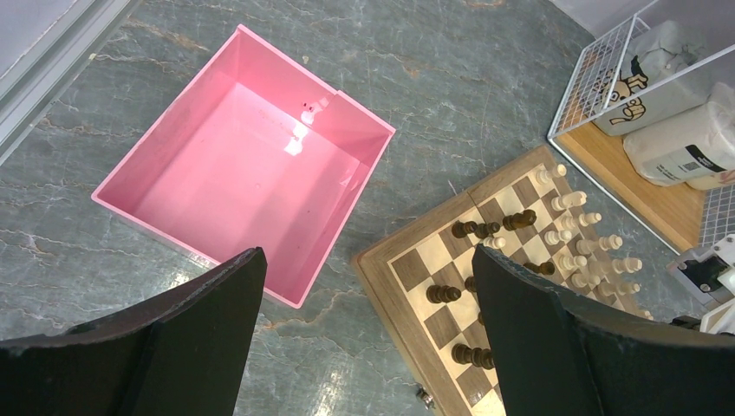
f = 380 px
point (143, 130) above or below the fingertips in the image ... above
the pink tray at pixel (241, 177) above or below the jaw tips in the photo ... above
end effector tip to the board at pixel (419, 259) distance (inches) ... 8
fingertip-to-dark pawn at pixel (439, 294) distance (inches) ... 8
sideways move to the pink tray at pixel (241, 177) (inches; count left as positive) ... 5
